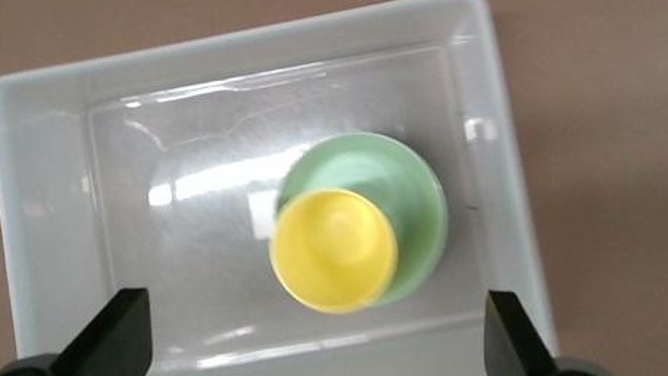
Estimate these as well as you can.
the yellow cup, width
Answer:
79 mm
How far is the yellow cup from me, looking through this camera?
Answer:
369 mm
